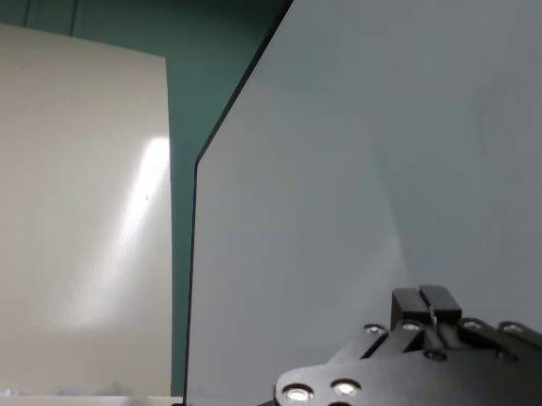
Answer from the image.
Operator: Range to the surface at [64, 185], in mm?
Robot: Approximately 1375 mm.
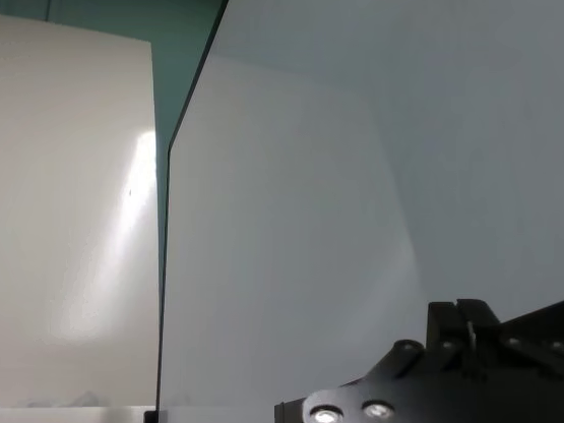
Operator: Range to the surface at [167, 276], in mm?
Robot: Approximately 839 mm.
